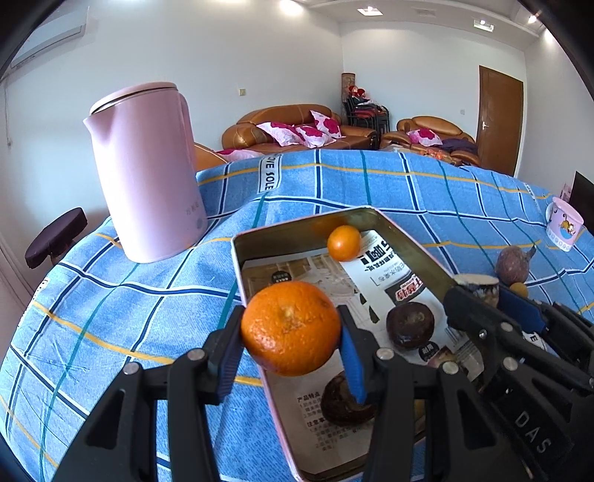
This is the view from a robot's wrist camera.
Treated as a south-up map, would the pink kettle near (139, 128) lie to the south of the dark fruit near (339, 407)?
yes
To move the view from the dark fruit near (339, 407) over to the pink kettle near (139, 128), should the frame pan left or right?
left
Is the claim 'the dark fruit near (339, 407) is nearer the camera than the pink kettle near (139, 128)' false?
no
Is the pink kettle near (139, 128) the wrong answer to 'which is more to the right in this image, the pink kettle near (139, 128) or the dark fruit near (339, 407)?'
yes
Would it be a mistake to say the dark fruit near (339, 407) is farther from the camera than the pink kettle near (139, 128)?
yes
